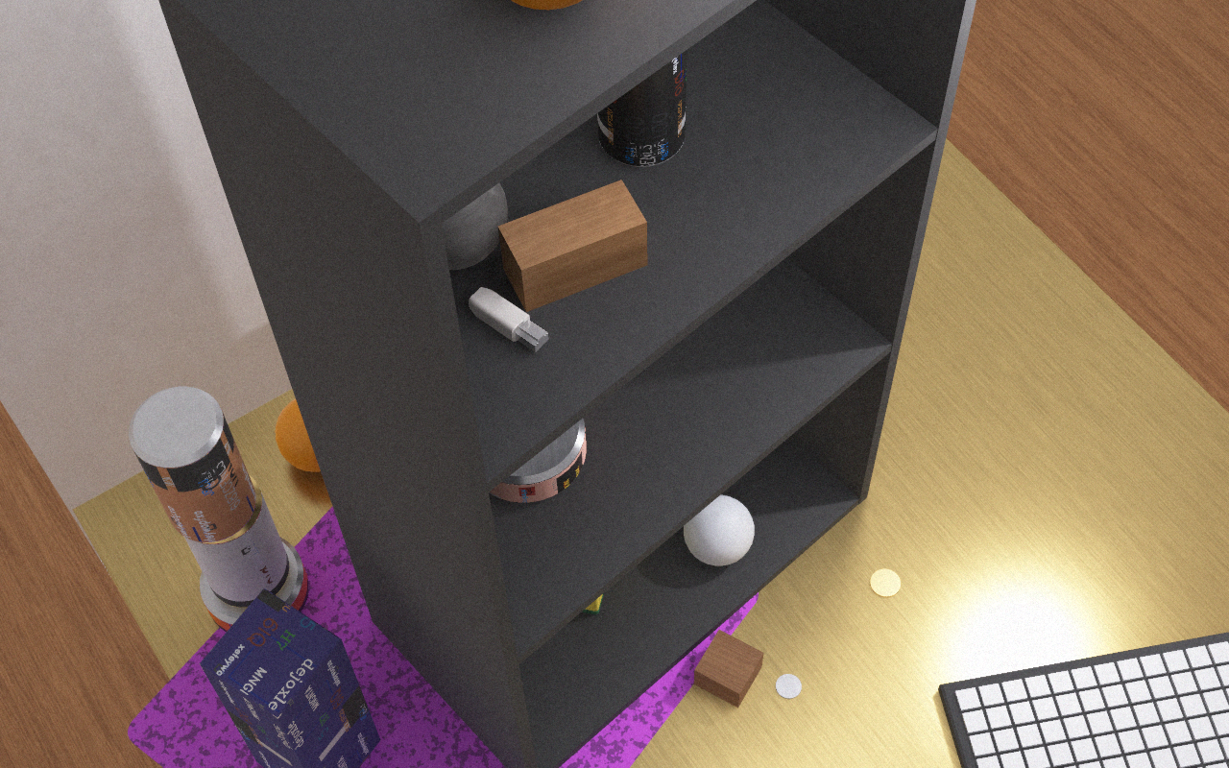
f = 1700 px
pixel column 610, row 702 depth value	1353 millimetres
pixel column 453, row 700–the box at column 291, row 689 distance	201 millimetres
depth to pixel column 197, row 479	1191 millimetres
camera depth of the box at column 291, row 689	1162 millimetres
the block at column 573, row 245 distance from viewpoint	948 millimetres
